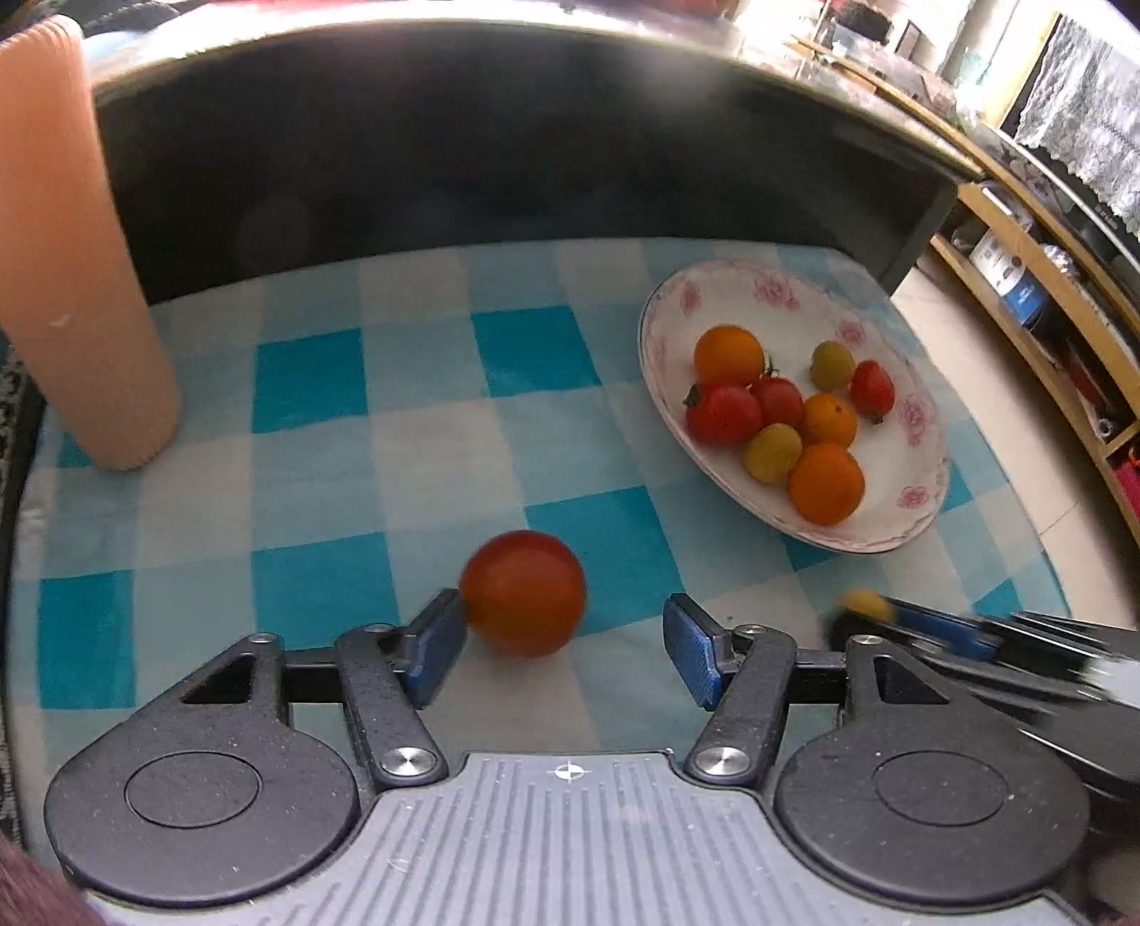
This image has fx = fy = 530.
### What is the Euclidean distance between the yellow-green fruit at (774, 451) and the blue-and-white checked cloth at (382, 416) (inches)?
6.9

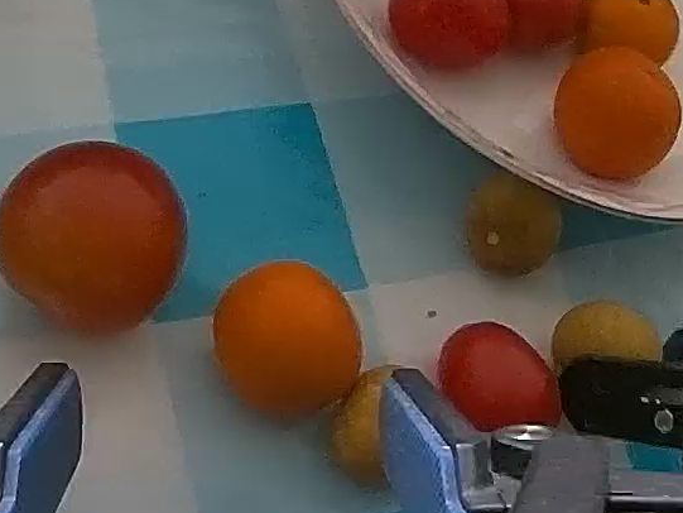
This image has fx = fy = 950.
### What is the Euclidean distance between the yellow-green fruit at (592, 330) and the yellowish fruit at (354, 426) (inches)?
2.6

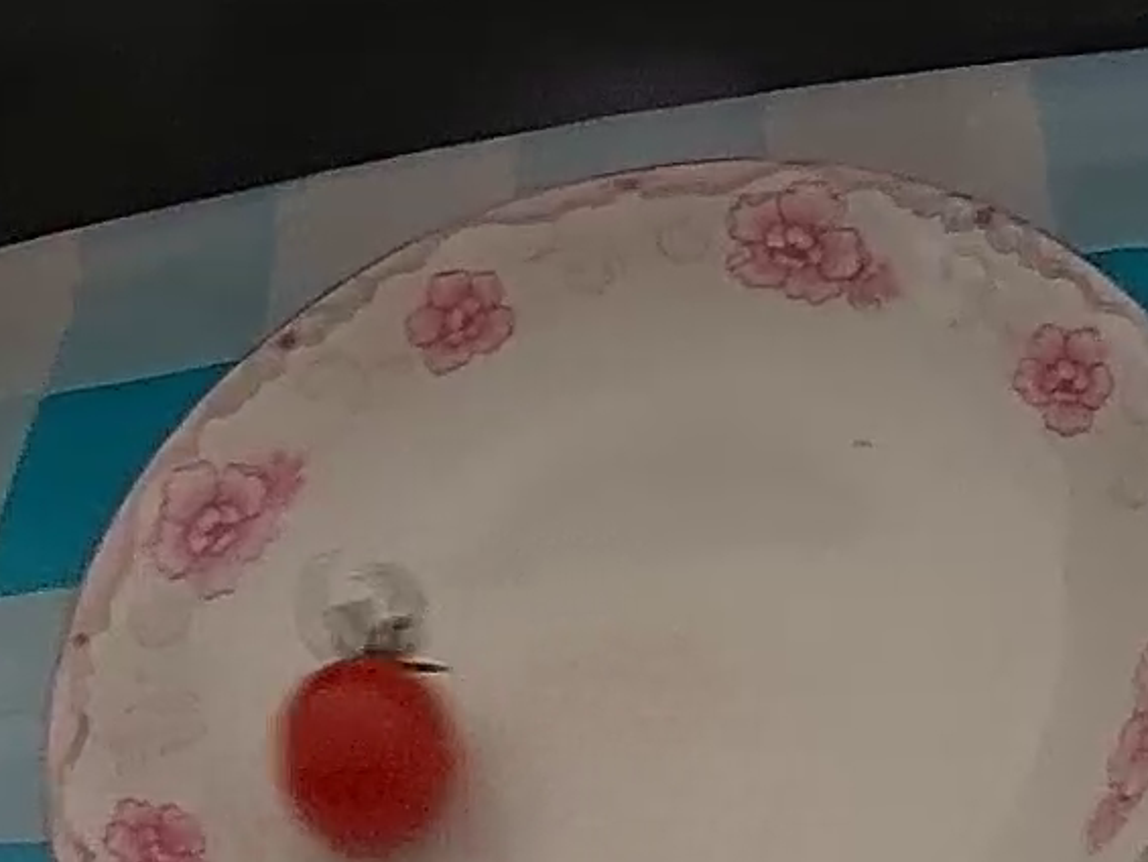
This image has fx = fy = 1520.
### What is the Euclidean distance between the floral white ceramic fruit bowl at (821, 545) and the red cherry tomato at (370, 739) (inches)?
3.1

